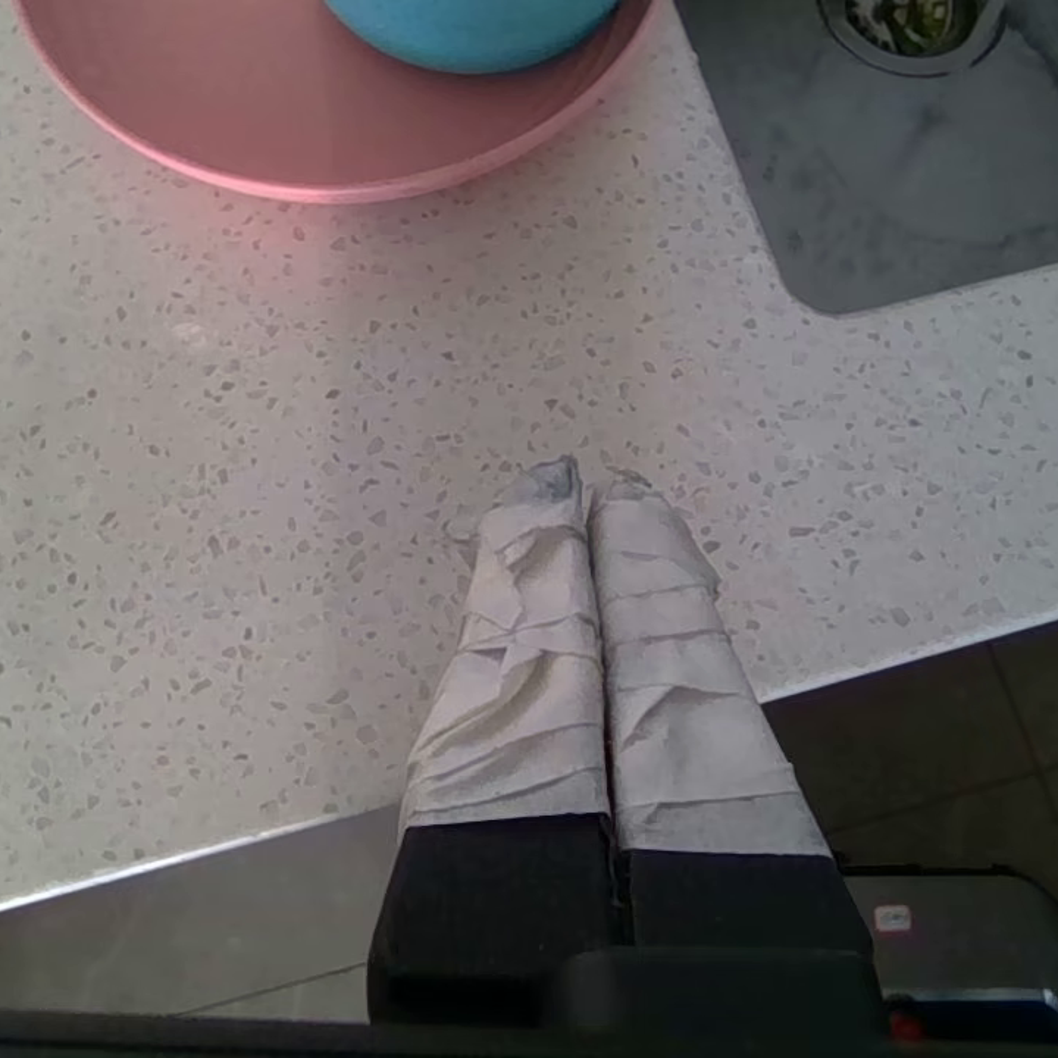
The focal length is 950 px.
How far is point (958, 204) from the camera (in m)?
0.29
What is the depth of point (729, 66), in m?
0.30
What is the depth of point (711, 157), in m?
0.29
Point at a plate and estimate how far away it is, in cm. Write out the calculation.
Pixel: (246, 118)
Edges: (72, 102), (598, 102)
Span in pixels = 598 - 72 = 526 px
Physical span ≈ 14.9 cm
Depth = focal length * physical span / span in pixels = 950 * 14.9 / 526 = 26.9 cm
